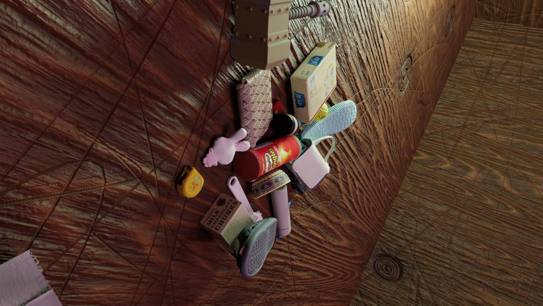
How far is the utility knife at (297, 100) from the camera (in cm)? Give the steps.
Opposite edges: (297, 70), (299, 123)
True span across the line of sight ≈ 15.8 cm
Apparent span = √((299 - 297)² + (123 - 70)²) = 53 px
Focal length ≈ 390 px
Depth = focal length × true span / apparent span = 390 × 15.8 / 53 = 116.3 cm
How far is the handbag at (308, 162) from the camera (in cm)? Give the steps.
Opposite edges: (330, 135), (301, 183)
True span across the line of sight ≈ 18.0 cm
Apparent span = √((330 - 301)² + (183 - 135)²) = 56 px
Depth = focal length × true span / apparent span = 390 × 18.0 / 56 = 125.4 cm
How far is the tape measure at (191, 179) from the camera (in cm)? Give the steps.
Opposite edges: (195, 169), (181, 195)
True span across the line of sight ≈ 6.6 cm
Apparent span = √((195 - 181)² + (195 - 169)²) = 30 px
Depth = focal length × true span / apparent span = 390 × 6.6 / 30 = 85.8 cm
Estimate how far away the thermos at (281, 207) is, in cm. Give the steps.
Opposite edges: (278, 188), (285, 236)
True span across the line of sight ≈ 15.8 cm
Apparent span = √((285 - 278)² + (236 - 188)²) = 49 px
Depth = focal length × true span / apparent span = 390 × 15.8 / 49 = 125.8 cm
